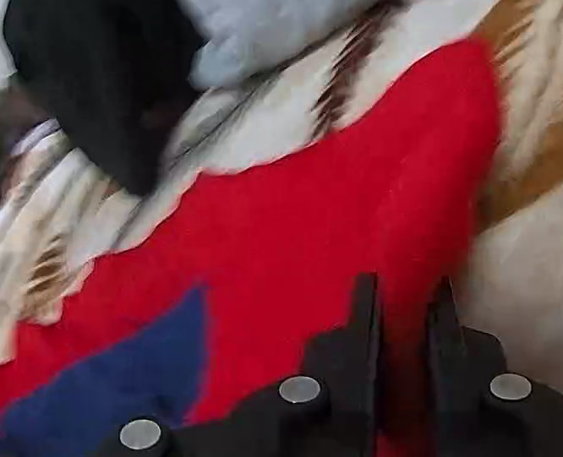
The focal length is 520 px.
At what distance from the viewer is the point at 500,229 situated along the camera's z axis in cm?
16.8

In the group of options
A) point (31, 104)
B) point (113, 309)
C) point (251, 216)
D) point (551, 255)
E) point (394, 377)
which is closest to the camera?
point (394, 377)

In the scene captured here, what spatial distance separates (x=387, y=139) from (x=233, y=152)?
0.16m

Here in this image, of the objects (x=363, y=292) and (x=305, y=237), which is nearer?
(x=363, y=292)

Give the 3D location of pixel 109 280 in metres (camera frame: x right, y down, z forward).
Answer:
(-0.099, 0.031, 0.285)

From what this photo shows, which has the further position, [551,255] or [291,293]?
[291,293]

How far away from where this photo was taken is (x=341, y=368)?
3.52 inches

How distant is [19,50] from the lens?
20.33 inches

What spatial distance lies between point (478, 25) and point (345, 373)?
20.5cm

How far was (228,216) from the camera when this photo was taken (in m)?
0.24

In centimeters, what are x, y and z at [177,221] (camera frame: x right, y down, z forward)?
(-5.5, -0.3, 27.1)

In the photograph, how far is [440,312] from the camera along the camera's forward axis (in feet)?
0.33

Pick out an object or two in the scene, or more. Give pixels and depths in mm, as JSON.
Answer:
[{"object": "blue cuff", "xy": [115, 383], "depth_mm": 241}, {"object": "red sweater", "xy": [352, 198], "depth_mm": 190}]

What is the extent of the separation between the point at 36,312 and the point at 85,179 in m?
0.16

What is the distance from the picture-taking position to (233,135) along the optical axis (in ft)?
1.14

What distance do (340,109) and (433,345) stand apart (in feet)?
0.66

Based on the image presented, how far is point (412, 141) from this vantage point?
0.18 metres

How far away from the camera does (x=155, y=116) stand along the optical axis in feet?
1.31
